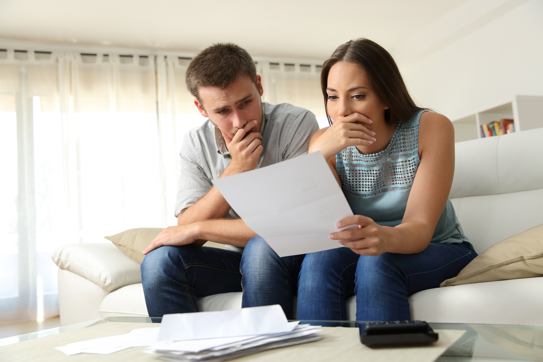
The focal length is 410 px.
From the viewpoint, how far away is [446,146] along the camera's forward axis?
110 cm

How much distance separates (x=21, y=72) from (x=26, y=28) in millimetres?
414

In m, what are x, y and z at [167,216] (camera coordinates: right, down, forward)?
(-1.00, 0.34, 3.92)

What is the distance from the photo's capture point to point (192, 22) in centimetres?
353

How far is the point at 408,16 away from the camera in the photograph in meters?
3.63

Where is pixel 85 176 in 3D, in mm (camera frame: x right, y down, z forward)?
(-1686, -45, 3707)

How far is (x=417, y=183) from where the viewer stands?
41.5 inches

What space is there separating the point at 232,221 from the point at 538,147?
1100 millimetres

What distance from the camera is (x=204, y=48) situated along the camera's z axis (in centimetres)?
408

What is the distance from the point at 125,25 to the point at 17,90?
1138 millimetres

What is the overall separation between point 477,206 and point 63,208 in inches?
131

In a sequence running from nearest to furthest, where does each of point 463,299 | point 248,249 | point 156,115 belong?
point 463,299
point 248,249
point 156,115

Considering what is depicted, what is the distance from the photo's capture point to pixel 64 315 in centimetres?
187

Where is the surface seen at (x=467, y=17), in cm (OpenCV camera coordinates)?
(164, -137, 343)

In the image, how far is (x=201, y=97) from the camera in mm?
1471

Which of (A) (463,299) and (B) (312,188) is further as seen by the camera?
(A) (463,299)

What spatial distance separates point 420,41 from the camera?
396 centimetres

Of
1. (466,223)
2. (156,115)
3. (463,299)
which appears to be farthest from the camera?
(156,115)

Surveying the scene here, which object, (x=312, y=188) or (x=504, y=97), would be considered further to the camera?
(x=504, y=97)

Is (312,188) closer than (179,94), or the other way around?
(312,188)

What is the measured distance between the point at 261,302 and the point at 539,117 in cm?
271

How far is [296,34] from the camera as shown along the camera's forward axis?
3.90 metres

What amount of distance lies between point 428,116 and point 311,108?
3389 mm
